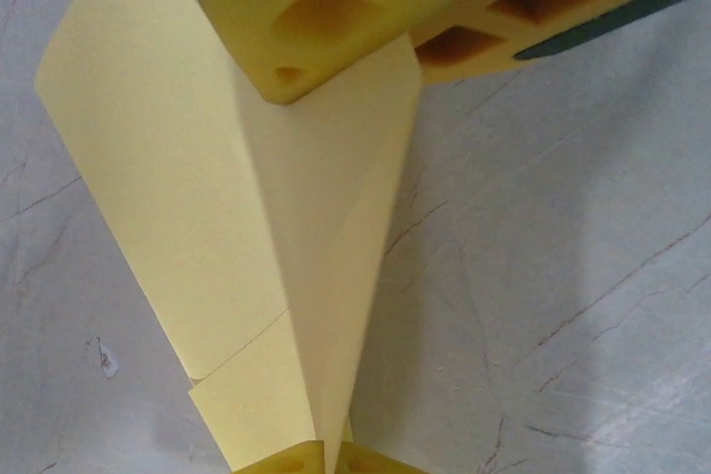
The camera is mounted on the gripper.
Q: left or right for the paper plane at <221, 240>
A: The lateral correction needed for the paper plane at <221, 240> is to the left.
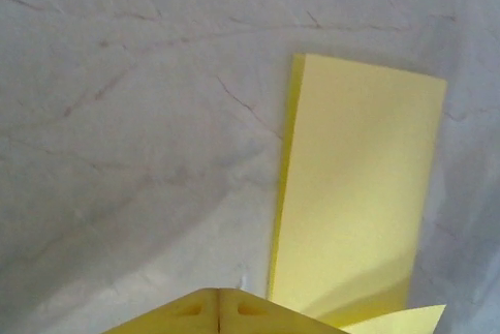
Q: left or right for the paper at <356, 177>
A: The lateral correction needed for the paper at <356, 177> is to the right.
